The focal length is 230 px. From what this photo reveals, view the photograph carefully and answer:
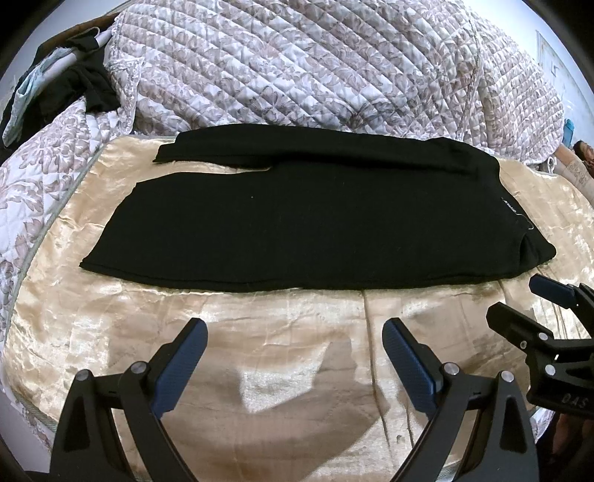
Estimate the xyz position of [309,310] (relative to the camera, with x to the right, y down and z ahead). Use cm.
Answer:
(1.1, 3.9, 15.7)

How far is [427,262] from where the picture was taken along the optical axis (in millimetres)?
170

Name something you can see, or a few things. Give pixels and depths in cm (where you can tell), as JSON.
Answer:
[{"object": "shiny beige cover", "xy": [260, 352], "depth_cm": 13.7}, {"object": "quilted floral blanket", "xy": [315, 63], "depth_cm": 32.4}, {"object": "small white label", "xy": [511, 207]}]

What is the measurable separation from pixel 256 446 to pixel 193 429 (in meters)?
0.040

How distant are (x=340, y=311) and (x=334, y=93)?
0.405 m

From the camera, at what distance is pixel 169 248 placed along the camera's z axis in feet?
0.621

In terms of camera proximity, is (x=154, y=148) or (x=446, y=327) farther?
(x=154, y=148)

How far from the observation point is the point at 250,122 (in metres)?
0.387

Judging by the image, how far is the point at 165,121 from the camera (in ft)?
1.155

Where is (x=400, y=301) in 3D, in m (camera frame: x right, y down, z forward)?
(0.080, 0.035, 0.155)

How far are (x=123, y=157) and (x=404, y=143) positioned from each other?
49.6 centimetres

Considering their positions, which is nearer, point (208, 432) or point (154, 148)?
point (208, 432)

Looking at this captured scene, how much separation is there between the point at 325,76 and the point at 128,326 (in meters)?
0.486

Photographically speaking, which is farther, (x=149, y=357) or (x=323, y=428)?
(x=149, y=357)

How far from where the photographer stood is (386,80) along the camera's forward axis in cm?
32.1

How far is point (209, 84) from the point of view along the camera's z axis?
0.327 m

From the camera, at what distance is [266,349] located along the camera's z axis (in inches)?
5.46

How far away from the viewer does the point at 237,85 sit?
0.334 metres
